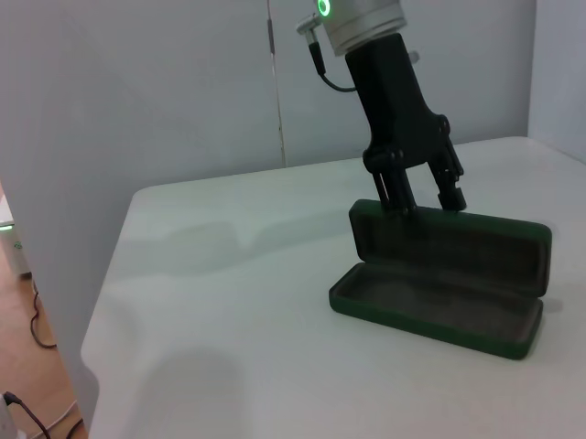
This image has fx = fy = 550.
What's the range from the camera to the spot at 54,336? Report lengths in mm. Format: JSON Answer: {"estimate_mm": 899}
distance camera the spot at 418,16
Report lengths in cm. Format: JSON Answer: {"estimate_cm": 76.1}
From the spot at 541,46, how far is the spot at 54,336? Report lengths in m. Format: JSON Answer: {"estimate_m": 0.850}
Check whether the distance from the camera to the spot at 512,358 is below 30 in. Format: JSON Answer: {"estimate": true}
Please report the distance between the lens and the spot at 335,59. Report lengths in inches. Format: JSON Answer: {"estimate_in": 30.4}
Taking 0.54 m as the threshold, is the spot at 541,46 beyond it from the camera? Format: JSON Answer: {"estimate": true}
